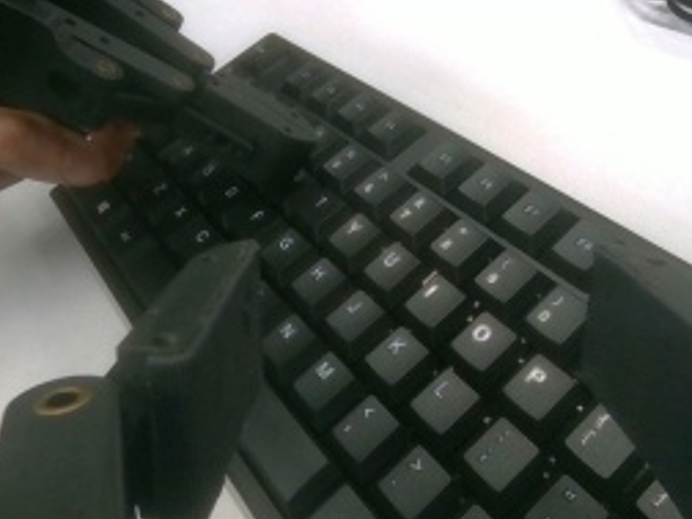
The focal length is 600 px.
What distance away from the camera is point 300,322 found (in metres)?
0.180

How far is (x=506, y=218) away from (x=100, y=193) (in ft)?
0.543

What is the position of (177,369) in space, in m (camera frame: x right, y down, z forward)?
(-0.018, 0.012, 0.067)

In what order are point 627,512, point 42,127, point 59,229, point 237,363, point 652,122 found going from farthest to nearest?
1. point 59,229
2. point 652,122
3. point 42,127
4. point 627,512
5. point 237,363

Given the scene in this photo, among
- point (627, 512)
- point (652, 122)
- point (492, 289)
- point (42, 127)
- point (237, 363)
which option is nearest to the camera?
point (237, 363)

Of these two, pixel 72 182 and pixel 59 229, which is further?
pixel 59 229

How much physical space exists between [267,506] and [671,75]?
0.214 meters

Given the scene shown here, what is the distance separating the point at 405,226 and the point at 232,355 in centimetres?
11.4

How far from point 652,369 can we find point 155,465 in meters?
0.065

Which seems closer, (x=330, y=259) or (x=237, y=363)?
(x=237, y=363)

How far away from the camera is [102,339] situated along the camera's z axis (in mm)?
225

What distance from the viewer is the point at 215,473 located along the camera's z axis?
78 mm

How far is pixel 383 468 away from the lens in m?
0.150

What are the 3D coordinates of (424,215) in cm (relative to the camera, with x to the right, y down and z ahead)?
(2.5, -1.4, 18.9)

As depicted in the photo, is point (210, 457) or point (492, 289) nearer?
point (210, 457)

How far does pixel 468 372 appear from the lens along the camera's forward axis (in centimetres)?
15.7

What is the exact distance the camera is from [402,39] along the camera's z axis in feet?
0.952

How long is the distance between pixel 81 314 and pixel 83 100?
9.6 cm

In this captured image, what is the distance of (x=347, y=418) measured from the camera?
15.7 cm

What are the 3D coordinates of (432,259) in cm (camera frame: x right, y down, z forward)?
(2.7, 0.0, 18.2)

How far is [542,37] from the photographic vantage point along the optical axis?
0.264 metres

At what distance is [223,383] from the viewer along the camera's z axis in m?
0.080

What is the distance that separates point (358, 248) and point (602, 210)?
85 millimetres
